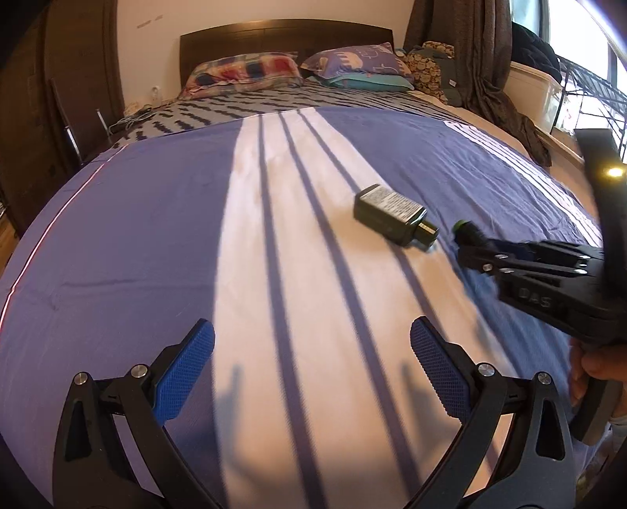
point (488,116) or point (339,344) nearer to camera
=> Pretty sure it's point (339,344).
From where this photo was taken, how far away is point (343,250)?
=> Its depth is about 21 cm.
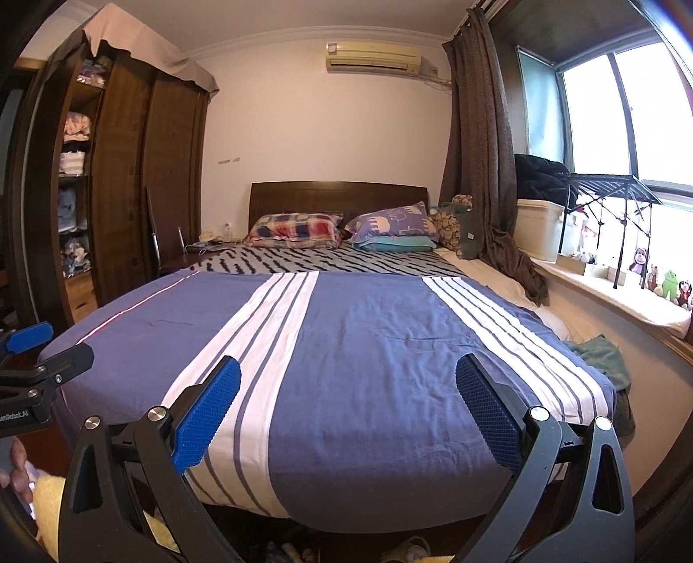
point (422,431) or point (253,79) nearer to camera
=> Pretty sure it's point (422,431).
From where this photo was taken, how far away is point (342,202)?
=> Its depth is about 206 cm.
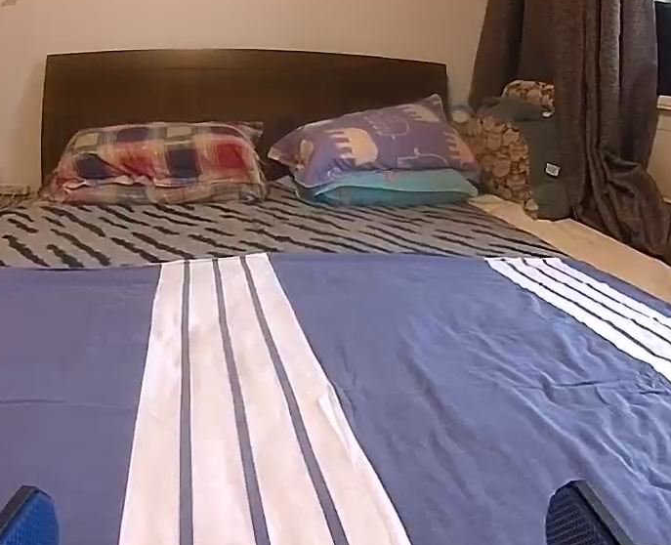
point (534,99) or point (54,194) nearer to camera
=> Pretty sure it's point (54,194).
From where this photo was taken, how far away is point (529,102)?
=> Its depth is about 194 cm.
